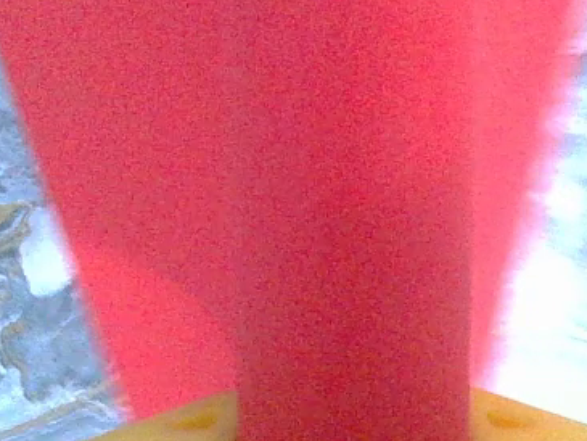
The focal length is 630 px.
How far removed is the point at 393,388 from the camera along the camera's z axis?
64 mm

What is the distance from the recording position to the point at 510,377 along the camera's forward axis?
14.9 centimetres

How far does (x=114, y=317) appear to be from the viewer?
0.132 m

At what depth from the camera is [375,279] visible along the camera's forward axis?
6.2cm

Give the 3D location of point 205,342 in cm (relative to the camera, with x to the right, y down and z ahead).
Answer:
(-1.8, 2.5, 13.5)

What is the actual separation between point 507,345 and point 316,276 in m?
0.099

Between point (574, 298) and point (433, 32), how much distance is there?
0.343 feet

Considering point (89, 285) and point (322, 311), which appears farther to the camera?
point (89, 285)

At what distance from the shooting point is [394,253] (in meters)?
0.062

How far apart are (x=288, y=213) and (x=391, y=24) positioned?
0.068 ft

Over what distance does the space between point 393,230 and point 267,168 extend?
0.014 metres

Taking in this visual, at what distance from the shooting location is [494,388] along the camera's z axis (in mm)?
149

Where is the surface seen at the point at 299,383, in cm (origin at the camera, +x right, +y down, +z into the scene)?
(0.1, 1.6, 6.5)

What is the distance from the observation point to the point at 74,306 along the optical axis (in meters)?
0.131

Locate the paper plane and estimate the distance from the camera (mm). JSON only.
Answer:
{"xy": [299, 73], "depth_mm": 60}

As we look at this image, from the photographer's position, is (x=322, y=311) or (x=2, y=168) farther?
(x=2, y=168)

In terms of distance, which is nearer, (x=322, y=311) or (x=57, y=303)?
(x=322, y=311)

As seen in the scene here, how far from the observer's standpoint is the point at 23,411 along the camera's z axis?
137mm
